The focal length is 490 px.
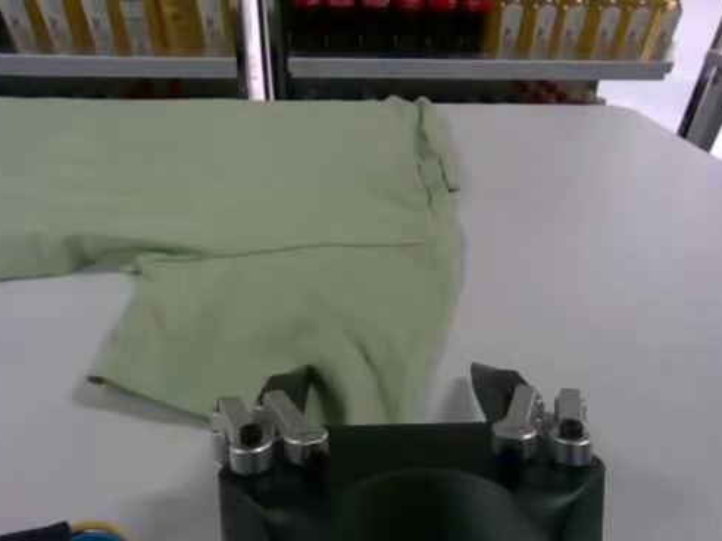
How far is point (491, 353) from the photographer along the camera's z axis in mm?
249

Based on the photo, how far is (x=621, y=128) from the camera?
535 mm

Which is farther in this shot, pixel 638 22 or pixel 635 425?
pixel 638 22

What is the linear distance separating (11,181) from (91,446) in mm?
286

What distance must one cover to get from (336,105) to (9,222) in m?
0.340

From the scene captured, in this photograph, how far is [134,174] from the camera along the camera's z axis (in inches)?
15.87

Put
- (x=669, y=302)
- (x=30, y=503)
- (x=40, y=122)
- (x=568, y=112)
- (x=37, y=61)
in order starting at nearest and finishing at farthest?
(x=30, y=503)
(x=669, y=302)
(x=40, y=122)
(x=568, y=112)
(x=37, y=61)

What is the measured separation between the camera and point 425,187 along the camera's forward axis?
15.37 inches

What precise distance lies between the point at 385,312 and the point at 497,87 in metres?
1.210

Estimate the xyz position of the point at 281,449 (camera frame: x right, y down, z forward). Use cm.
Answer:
(-2.5, 5.7, 15.6)

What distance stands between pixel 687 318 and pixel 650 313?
0.021 meters

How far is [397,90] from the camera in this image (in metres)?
1.279

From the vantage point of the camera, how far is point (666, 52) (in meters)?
1.097

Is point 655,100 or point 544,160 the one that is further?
point 655,100

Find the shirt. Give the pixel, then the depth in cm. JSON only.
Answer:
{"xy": [202, 206], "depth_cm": 36.1}

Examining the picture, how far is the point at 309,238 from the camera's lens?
1.069 ft

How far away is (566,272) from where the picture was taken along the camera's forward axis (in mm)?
310

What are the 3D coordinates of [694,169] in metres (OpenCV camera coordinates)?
(0.319, -0.096, 0.449)
